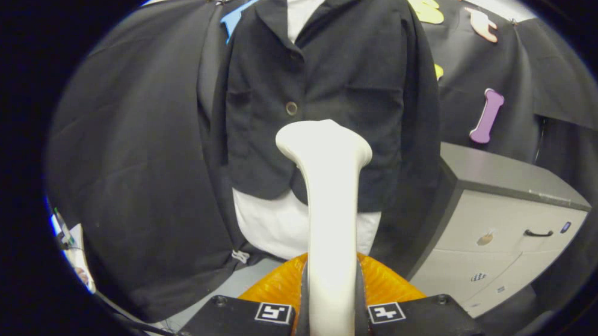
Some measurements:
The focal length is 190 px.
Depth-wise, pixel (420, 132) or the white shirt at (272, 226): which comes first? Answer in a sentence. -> Measured from the camera, the closer of pixel (420, 132) and the white shirt at (272, 226) is pixel (420, 132).
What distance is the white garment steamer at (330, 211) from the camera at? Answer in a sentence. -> Along the camera's viewing axis, the white garment steamer at (330, 211) is 4.9 inches out.
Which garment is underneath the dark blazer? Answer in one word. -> Shirt
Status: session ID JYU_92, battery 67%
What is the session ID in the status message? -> The session ID is JYU_92.
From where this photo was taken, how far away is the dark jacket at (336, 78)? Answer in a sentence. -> From where the picture was taken, the dark jacket at (336, 78) is about 11.4 inches away.
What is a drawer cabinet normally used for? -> It is used for storing things.
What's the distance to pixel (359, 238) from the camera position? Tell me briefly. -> The camera sees pixel (359, 238) at a depth of 12.9 inches.
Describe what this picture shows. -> A gripper holds a white handheld device in front of a dark blazer worn over a white shirt, with a grey and white drawer cabinet to the right and dark fabric behind.
